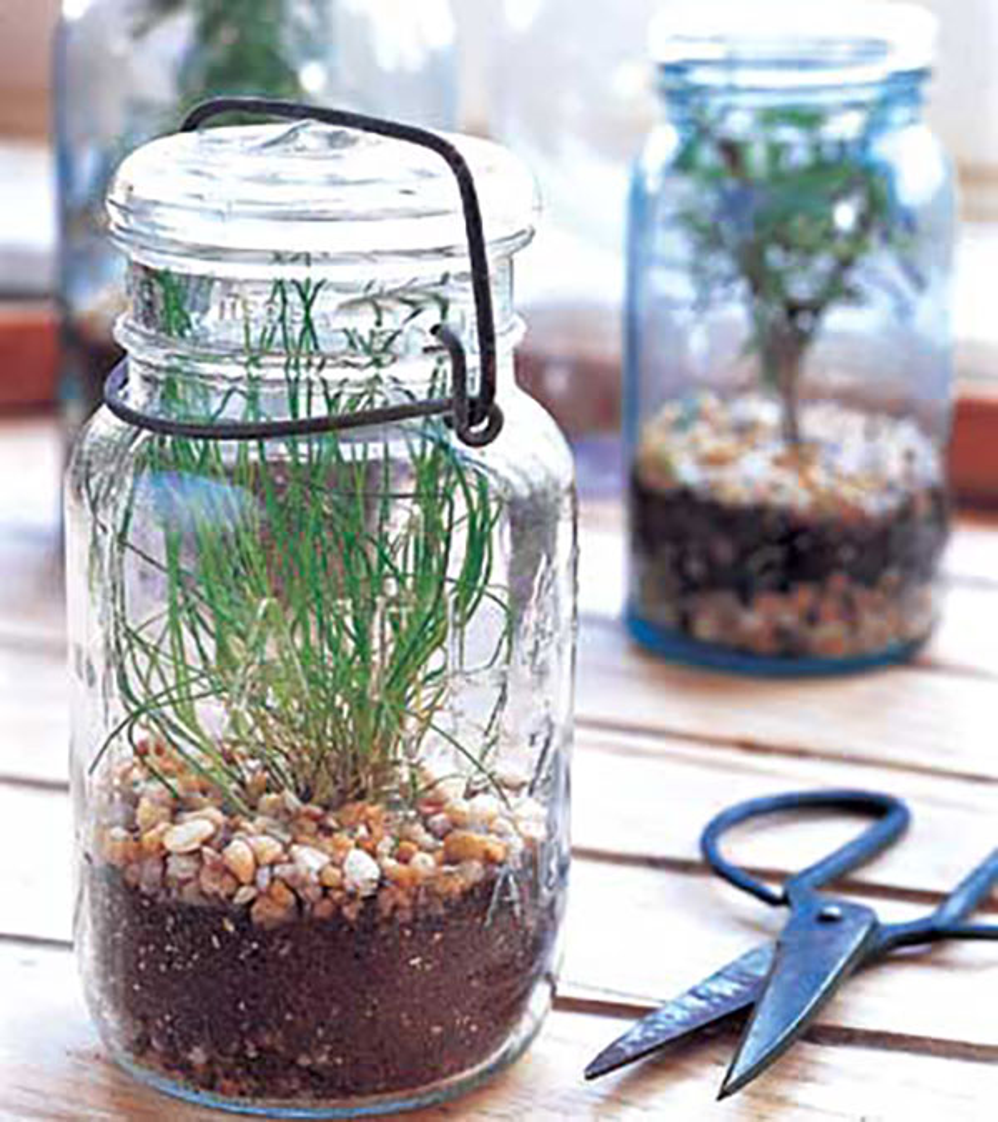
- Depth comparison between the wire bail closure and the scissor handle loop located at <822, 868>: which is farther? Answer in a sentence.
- Between the scissor handle loop located at <822, 868> and the wire bail closure, the one that lies farther from the camera is the scissor handle loop.
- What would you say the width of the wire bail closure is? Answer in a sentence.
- The physical width of the wire bail closure comes out to 7.0 cm.
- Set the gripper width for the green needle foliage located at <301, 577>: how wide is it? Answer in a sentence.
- The breadth of the green needle foliage located at <301, 577> is about 7.5 cm.
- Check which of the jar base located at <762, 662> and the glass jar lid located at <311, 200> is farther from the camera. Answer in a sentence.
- Of the jar base located at <762, 662> and the glass jar lid located at <311, 200>, the more distant from the viewpoint is the jar base.
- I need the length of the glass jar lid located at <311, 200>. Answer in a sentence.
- The span of the glass jar lid located at <311, 200> along its longest direction is 8.1 cm.
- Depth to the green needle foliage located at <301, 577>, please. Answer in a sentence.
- The distance from the camera to the green needle foliage located at <301, 577> is 77.3 cm.
